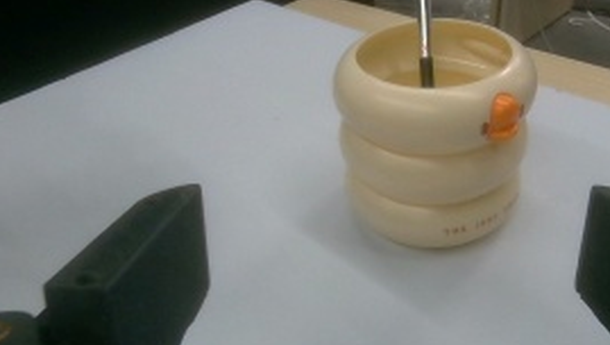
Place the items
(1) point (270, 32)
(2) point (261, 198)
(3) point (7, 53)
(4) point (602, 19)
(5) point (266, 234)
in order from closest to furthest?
(5) point (266, 234)
(2) point (261, 198)
(1) point (270, 32)
(3) point (7, 53)
(4) point (602, 19)

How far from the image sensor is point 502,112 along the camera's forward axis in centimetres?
21.3

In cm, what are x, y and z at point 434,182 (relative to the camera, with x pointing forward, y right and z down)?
(23.6, 6.3, 0.5)

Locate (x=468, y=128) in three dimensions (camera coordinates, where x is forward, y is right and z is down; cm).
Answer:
(21.6, 7.3, -2.0)

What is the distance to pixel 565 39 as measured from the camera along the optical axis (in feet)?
6.027

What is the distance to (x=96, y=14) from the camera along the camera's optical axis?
76.4 centimetres

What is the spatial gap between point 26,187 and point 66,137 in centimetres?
6.2

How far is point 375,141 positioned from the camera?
0.241 m

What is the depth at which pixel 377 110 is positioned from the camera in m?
0.228

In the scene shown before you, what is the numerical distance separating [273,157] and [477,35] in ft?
0.541

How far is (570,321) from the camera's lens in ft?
0.741

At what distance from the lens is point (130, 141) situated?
40.7 centimetres

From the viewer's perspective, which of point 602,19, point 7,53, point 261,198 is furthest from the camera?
point 602,19

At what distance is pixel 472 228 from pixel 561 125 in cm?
14.7

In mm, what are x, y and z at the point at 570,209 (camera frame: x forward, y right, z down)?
(280, 158, 22)

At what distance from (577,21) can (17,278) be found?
2199 mm

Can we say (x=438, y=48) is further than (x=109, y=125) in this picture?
No

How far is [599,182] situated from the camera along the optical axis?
294 millimetres

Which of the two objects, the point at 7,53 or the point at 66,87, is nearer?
the point at 66,87

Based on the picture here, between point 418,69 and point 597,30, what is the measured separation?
1.989m

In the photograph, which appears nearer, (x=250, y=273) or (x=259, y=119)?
(x=250, y=273)

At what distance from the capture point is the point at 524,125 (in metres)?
0.241

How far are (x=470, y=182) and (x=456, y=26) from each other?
9.6 cm
